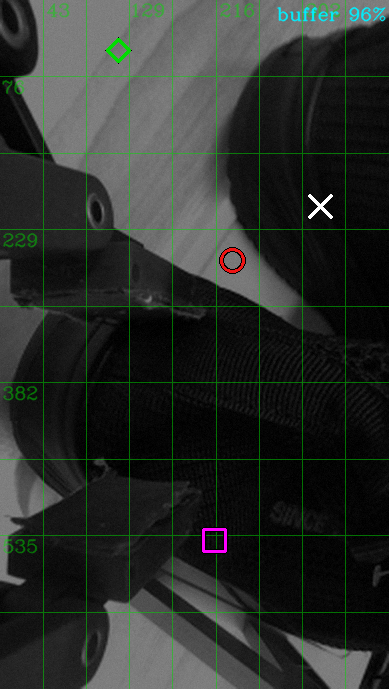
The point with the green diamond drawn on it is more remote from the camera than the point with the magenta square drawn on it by 3.6 cm.
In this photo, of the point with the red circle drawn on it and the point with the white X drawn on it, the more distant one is the point with the red circle drawn on it.
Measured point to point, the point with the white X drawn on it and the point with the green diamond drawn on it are 9.6 cm apart.
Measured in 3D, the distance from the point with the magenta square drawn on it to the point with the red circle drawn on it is 11.7 cm.
